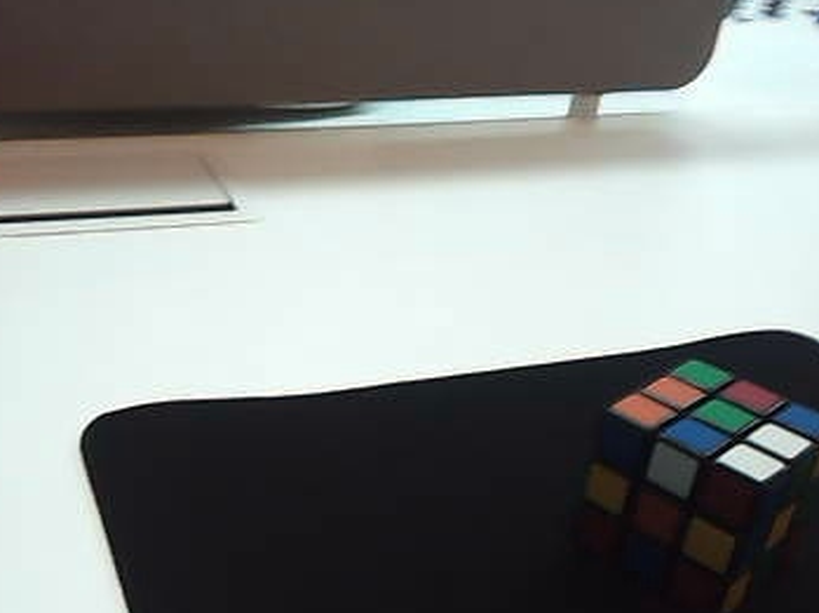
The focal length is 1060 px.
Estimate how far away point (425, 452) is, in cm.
43.1
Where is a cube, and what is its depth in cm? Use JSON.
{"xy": [707, 468], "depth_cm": 33.4}
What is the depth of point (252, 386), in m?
0.47
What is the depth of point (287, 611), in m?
0.35
